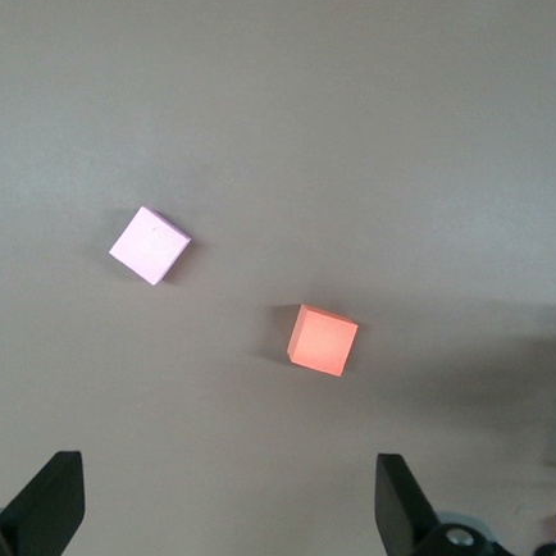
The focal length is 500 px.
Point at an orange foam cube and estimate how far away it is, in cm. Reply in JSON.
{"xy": [323, 335], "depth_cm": 55.7}
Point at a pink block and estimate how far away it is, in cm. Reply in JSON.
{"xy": [149, 245], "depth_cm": 53.8}
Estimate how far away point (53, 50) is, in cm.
56.1
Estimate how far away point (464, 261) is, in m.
0.618
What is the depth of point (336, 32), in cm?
57.6
